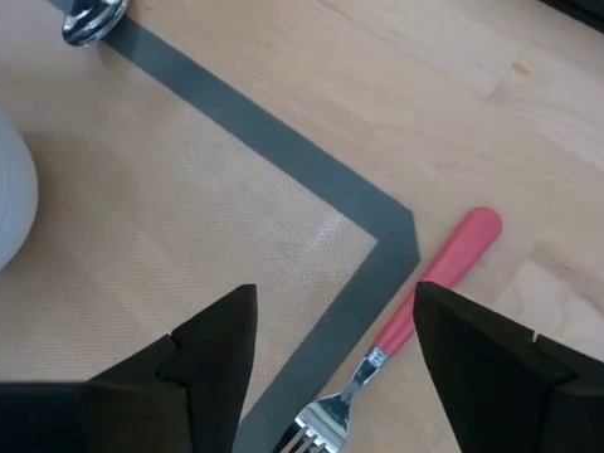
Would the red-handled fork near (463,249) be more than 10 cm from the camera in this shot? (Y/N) Y.
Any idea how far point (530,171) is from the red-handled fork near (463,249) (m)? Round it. 0.06 m.
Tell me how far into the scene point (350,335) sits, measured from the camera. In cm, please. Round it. 24 cm.
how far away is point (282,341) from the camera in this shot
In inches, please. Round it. 10 in.
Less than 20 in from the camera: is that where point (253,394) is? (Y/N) Y.
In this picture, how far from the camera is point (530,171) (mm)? 226 mm.
